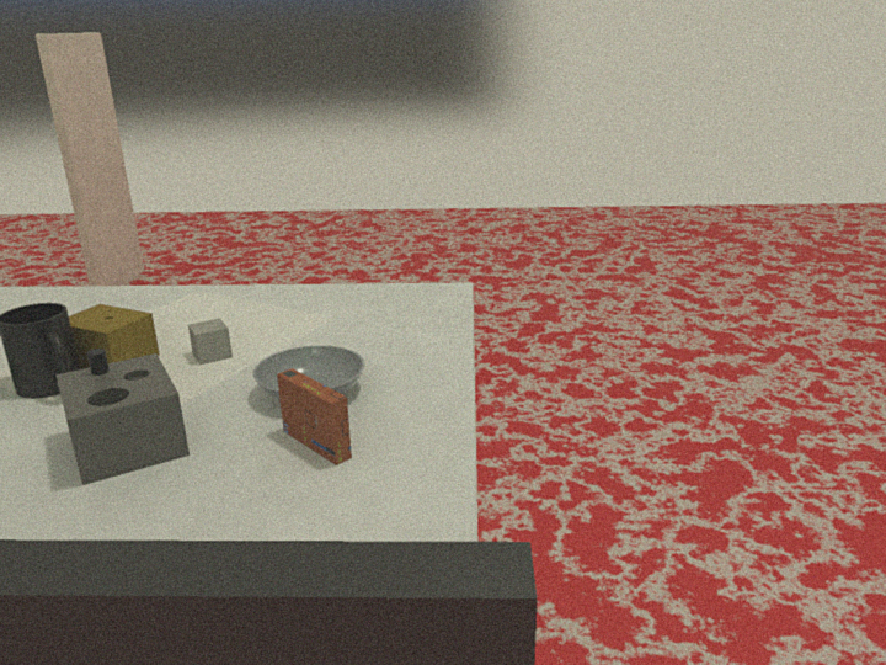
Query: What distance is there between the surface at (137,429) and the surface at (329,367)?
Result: 24cm
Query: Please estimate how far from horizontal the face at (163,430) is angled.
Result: 90°
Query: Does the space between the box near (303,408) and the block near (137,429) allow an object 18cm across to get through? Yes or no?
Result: no
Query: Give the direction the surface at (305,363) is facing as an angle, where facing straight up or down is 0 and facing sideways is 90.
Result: 45°
